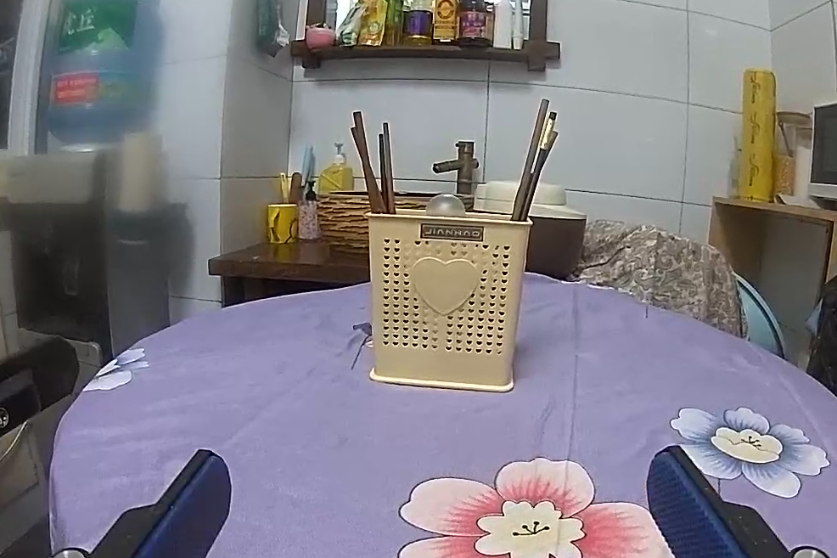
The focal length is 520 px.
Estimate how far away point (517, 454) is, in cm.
36.1
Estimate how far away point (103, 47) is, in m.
0.871
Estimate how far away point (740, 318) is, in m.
1.006
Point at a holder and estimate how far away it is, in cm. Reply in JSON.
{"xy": [444, 274], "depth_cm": 44.6}
